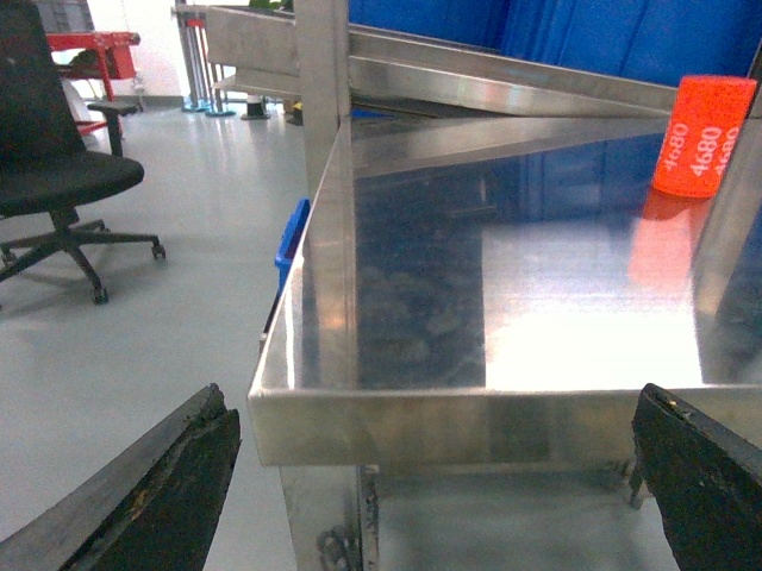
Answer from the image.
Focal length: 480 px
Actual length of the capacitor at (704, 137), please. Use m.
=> 0.093 m
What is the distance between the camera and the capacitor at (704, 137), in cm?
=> 36.7 cm
